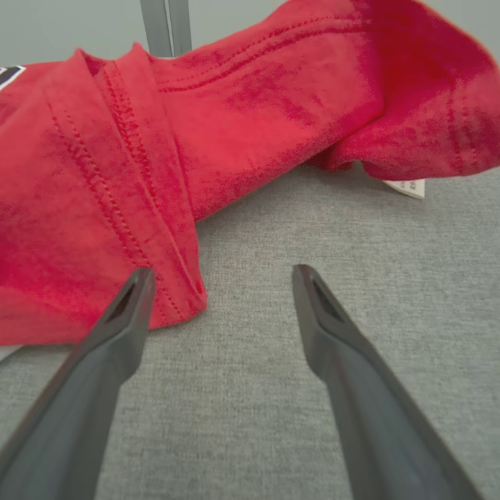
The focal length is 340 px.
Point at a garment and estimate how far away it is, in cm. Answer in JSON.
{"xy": [32, 181], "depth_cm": 11.0}
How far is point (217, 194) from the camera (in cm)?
13.3
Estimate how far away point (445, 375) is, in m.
0.119
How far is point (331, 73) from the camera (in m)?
0.141
